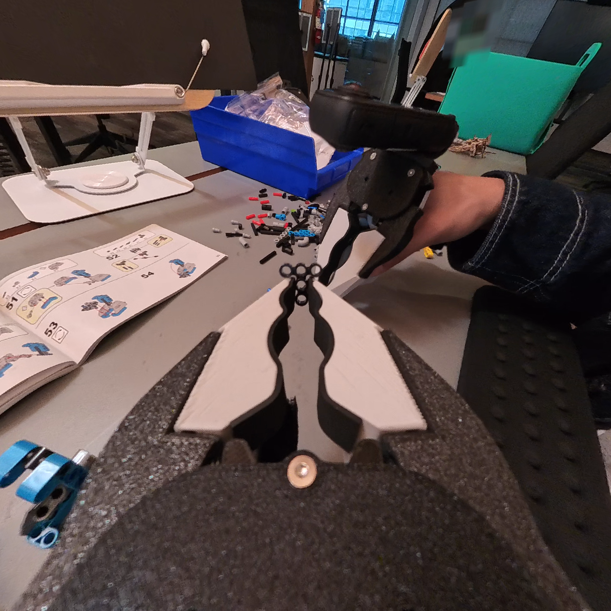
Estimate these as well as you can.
Q: Distance of the spot at <36, 555> from the lens?
A: 5.2 inches
B: 10.7 inches
A: A
Q: What is the distance between the camera and the black T-shaped holed beam at <300, 274>?
A: 15.3 inches
B: 9.1 inches
C: 5.4 inches
D: 25.7 inches
A: C
Q: Estimate the true distance between the spot at <545, 75> and the black T-shaped holed beam at <300, 274>.
A: 101.5 inches
B: 51.8 inches
C: 26.4 inches
A: B
